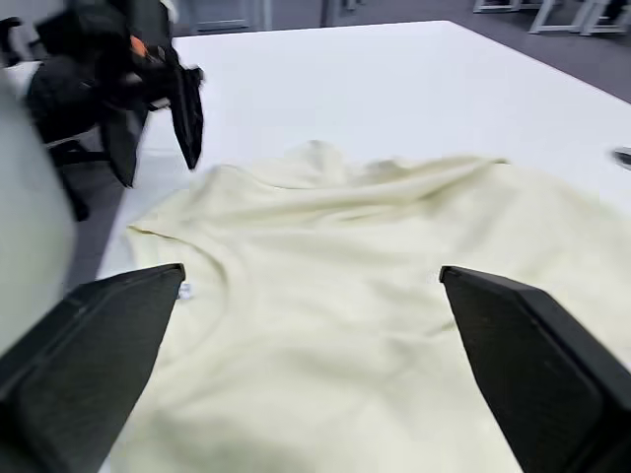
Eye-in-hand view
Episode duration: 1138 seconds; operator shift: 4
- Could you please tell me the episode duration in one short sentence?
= The episode duration is 1138 seconds.
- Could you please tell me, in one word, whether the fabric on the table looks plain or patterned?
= Plain
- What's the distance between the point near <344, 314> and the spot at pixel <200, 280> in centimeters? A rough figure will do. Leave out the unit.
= 11
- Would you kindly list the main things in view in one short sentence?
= A piece of fabric on a table, dark gripper fingers in the foreground, and part of another dark gripper at the upper left are in view.
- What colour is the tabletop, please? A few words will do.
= White or very pale
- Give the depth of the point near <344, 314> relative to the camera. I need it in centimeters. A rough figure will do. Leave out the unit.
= 21
